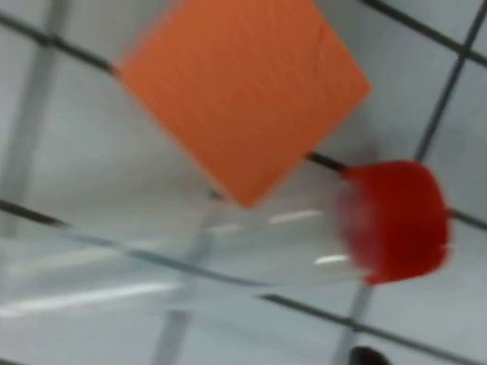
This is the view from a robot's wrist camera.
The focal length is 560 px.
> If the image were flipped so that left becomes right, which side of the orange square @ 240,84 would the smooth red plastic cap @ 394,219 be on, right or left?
left
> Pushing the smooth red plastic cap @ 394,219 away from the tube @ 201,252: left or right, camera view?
right
